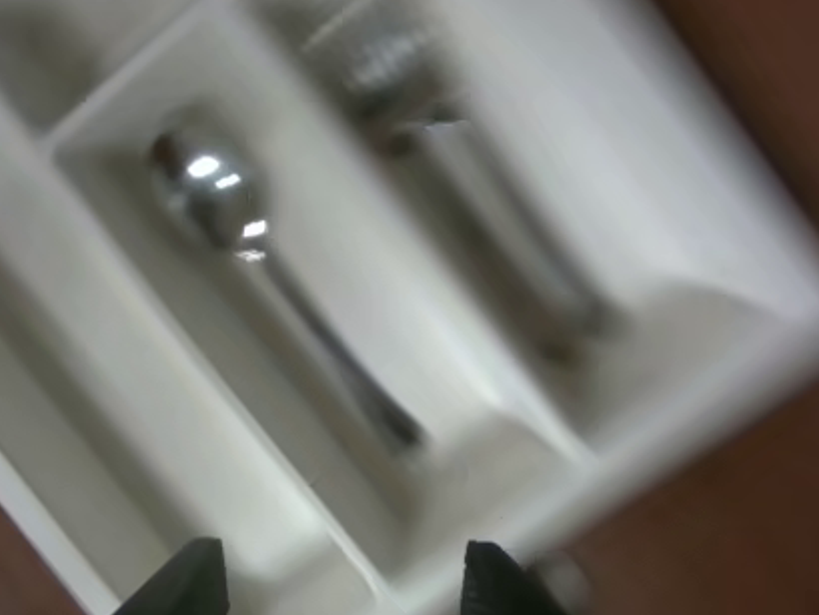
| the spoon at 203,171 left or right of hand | Left. |
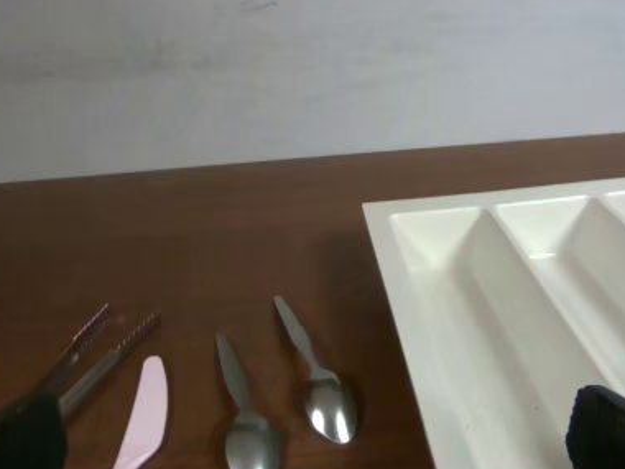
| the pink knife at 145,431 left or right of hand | Left. |
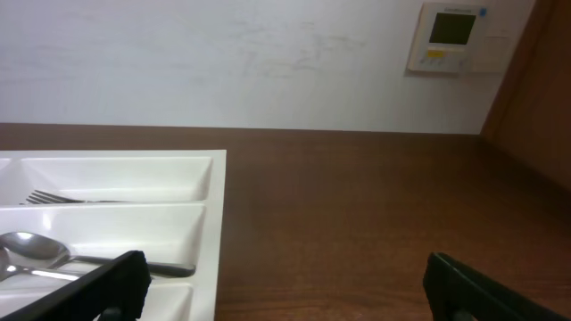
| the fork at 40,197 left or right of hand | Left. |
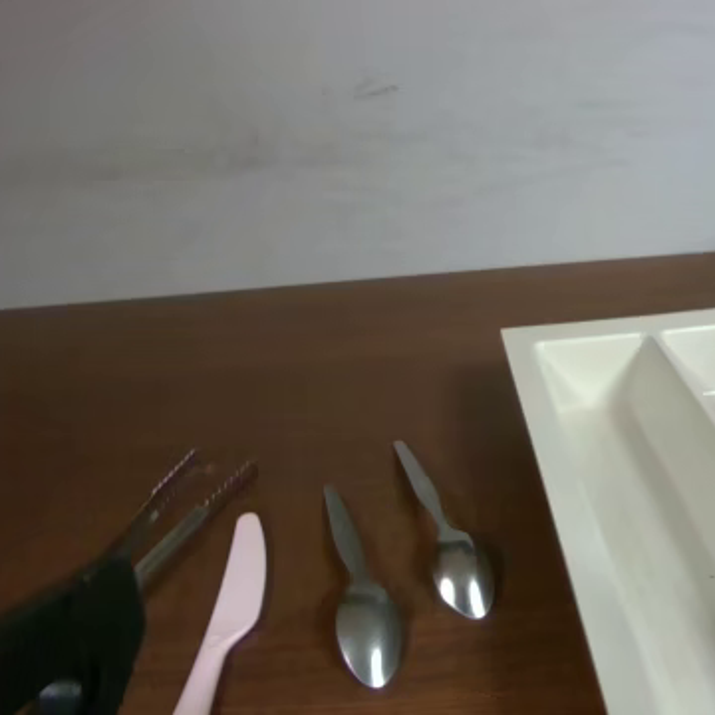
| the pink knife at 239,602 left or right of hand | Left. |
